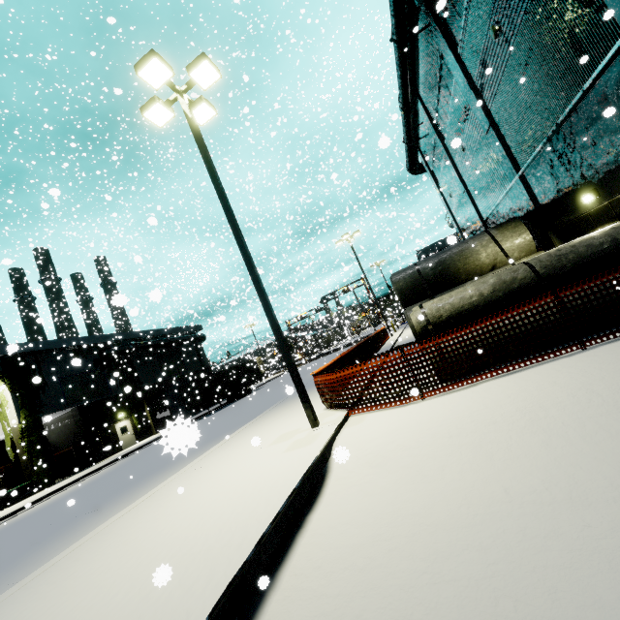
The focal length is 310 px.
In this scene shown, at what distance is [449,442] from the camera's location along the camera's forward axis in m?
4.55

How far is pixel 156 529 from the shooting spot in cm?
524

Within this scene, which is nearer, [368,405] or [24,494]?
[368,405]

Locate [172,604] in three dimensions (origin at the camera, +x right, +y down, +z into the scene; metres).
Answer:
(-1.35, 2.90, 3.05)

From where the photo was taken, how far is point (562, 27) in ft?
24.7

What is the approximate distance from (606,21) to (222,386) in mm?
32616

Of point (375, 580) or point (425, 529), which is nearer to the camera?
point (375, 580)

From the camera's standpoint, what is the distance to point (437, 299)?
25.8ft

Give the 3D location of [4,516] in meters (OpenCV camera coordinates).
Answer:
(-16.07, 10.87, 16.30)

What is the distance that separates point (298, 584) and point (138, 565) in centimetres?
246

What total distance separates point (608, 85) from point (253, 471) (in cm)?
1148

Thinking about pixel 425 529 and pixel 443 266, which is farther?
pixel 443 266

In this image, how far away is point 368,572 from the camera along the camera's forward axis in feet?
10.1

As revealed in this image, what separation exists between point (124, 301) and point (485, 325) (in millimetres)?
6159

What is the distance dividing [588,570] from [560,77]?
36.7 feet

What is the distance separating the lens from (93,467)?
22938 millimetres

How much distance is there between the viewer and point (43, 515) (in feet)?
42.8

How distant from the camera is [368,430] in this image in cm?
617

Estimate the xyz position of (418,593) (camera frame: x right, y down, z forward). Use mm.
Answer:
(923, 2399, 2625)

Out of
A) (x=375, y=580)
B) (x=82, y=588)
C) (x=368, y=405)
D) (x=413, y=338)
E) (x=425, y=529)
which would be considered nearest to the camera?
(x=375, y=580)

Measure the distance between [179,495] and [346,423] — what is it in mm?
3919

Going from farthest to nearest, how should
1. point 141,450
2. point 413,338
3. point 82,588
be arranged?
1. point 141,450
2. point 413,338
3. point 82,588

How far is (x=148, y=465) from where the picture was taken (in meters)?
14.6
